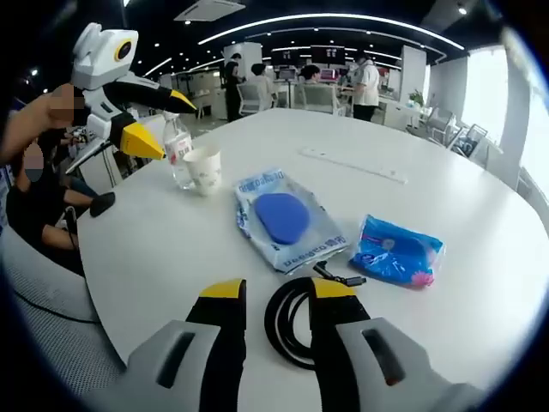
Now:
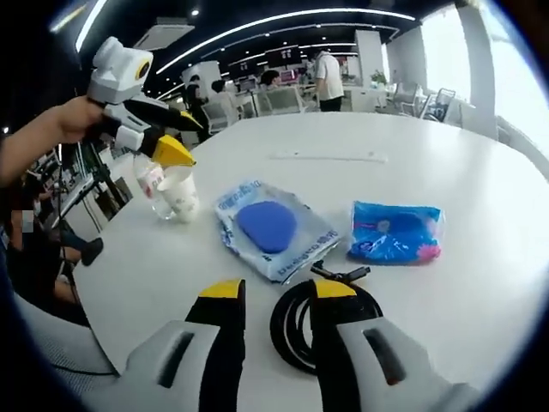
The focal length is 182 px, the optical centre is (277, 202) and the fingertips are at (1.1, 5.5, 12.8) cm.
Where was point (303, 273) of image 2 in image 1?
[306, 269]
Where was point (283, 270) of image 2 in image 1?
[288, 263]
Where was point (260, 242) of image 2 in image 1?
[272, 231]
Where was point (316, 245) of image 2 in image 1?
[323, 246]
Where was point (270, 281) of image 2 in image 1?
[275, 269]
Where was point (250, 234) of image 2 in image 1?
[264, 221]
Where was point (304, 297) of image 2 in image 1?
[300, 291]
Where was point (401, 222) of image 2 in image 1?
[405, 245]
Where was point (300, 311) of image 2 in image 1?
[296, 303]
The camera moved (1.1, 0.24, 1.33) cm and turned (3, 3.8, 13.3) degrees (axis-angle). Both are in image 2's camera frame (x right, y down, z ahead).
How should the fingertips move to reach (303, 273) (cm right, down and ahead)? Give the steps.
In image 1: (306, 269)
Lens distortion: small
With the camera's turn undone = (306, 269) rotated by (-3, -3.8, -13.3) degrees = (310, 272)
Shift in x = 310 - 303 = 7 px, too small to triangulate
Depth by eye ≈ 20.1 cm
Right of the camera ≈ 3.1 cm
Down from the camera ≈ 8.3 cm
From the fingertips = (right, down, depth) - fingertips = (3.1, 8.3, 20.1) - (1.1, 5.5, 12.8) = (2.0, 2.8, 7.3) cm
Between the fingers? no
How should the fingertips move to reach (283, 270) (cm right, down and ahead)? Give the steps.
In image 1: (288, 263)
Lens distortion: small
With the camera's turn undone = (288, 263) rotated by (-3, -3.8, -13.3) degrees = (291, 271)
Shift in x = 291 - 283 = 8 px, too small to triangulate
Depth by eye ≈ 19.4 cm
Right of the camera ≈ 0.7 cm
Down from the camera ≈ 7.7 cm
From the fingertips = (right, down, depth) - fingertips = (0.7, 7.7, 19.4) - (1.1, 5.5, 12.8) = (-0.4, 2.2, 6.6) cm
Between the fingers? no
